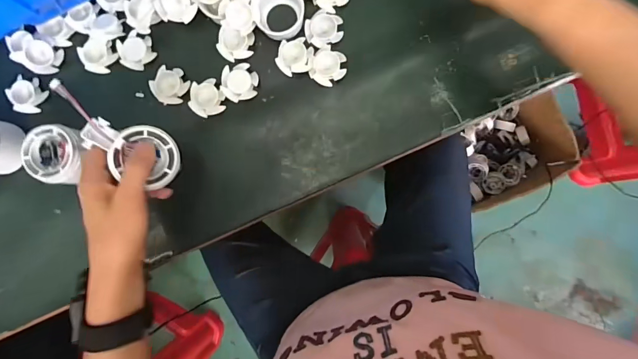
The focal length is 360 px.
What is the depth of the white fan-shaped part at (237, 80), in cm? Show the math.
Edges: (238, 64), (238, 102)
Real size ≈ 4.3 cm
Size in the image = 102 − 64 = 38 px
Distance = focal length × real size ÷ size in the image = 360 × 4.3 ÷ 38 = 40.7 cm
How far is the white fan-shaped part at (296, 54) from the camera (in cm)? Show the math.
Edges: (291, 40), (291, 77)
Real size ≈ 4.0 cm
Size in the image = 77 − 40 = 37 px
Distance = focal length × real size ÷ size in the image = 360 × 4.0 ÷ 37 = 38.9 cm
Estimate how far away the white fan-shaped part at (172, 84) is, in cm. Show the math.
Edges: (148, 84), (190, 84)
Real size ≈ 4.7 cm
Size in the image = 190 − 148 = 42 px
Distance = focal length × real size ÷ size in the image = 360 × 4.7 ÷ 42 = 40.3 cm
